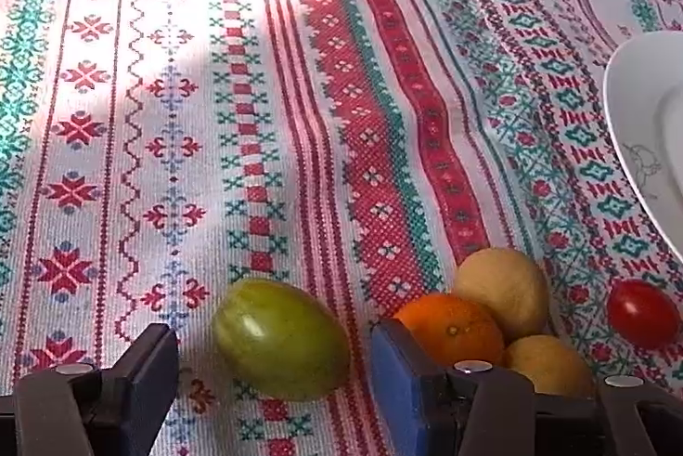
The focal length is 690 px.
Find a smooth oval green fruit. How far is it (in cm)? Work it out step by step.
Pixel: (282, 341)
Edge pixels: (218, 310), (347, 375)
Size in pixels = sqrt((347 - 218)**2 + (375 - 310)**2) = 144 px
Physical size ~ 3.7 cm
Distance from the camera = focal length * physical size / size in pixels = 690 * 3.7 / 144 = 17.7 cm
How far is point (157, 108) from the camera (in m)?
0.241
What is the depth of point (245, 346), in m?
0.165
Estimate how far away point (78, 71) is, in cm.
24.8
